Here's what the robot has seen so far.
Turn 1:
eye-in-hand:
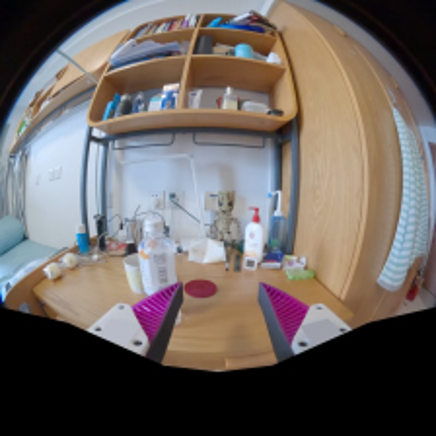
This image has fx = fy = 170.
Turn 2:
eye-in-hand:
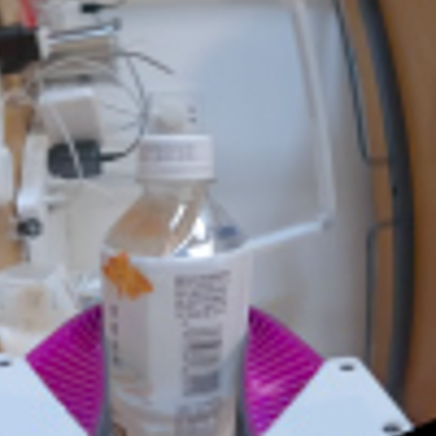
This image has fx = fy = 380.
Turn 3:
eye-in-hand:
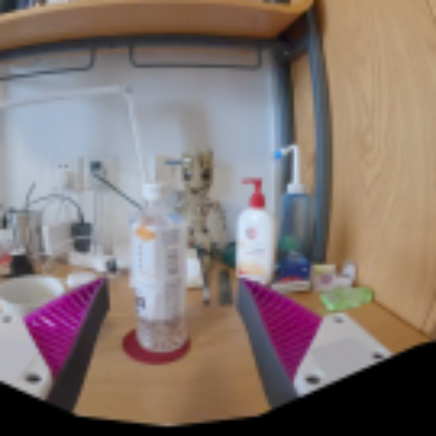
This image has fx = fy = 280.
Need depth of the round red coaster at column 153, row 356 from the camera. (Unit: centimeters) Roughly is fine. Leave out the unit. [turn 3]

31

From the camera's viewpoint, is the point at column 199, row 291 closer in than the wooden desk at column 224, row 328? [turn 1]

no

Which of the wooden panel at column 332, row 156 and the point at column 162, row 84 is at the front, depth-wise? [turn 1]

wooden panel at column 332, row 156

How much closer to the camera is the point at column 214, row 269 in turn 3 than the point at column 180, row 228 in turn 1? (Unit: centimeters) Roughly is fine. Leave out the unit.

19

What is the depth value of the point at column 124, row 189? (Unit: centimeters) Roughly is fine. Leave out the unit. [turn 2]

54

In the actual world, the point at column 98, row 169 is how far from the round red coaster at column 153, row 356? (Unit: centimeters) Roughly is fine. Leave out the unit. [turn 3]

49

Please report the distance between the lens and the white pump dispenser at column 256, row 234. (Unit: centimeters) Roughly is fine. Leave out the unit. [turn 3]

49

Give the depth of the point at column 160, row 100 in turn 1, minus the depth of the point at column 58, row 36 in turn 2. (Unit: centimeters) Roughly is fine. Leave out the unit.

13

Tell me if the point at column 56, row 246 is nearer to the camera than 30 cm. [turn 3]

no

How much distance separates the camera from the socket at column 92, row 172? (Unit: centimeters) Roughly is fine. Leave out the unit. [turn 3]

63

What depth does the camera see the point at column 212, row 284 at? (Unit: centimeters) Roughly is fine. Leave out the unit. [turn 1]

44

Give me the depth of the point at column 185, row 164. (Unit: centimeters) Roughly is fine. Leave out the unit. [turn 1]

74

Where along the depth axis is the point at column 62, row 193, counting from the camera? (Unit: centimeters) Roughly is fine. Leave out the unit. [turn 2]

43

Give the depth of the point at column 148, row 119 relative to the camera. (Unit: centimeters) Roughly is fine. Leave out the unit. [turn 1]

50

